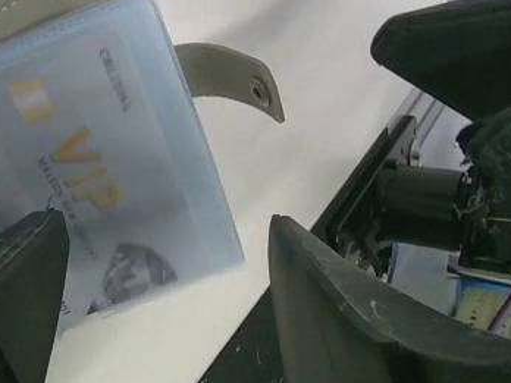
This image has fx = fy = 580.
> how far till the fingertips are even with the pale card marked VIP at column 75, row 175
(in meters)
0.016m
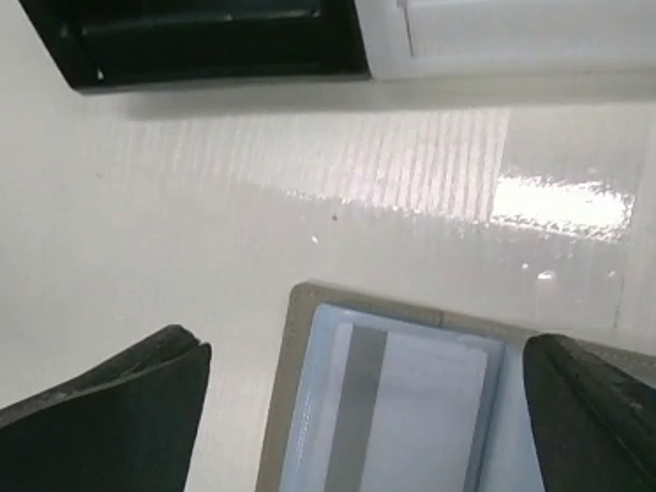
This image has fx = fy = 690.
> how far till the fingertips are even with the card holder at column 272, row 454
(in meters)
0.033m
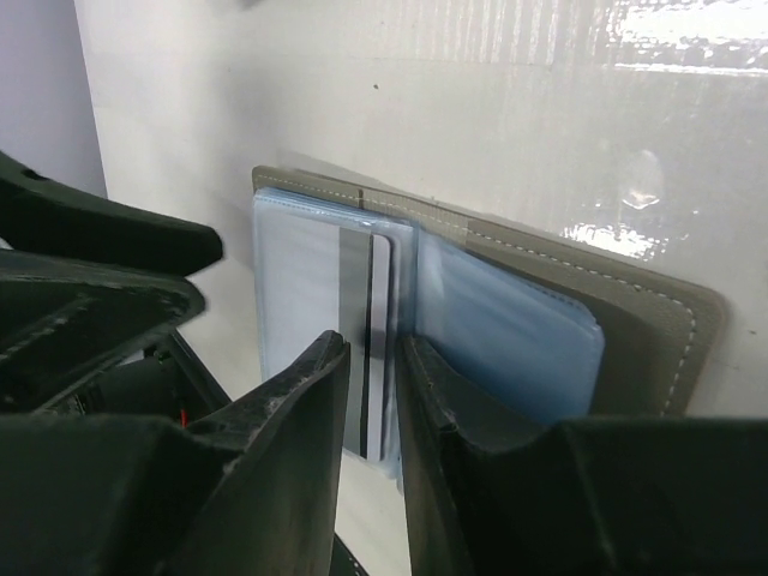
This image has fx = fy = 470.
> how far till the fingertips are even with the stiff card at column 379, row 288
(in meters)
0.009m
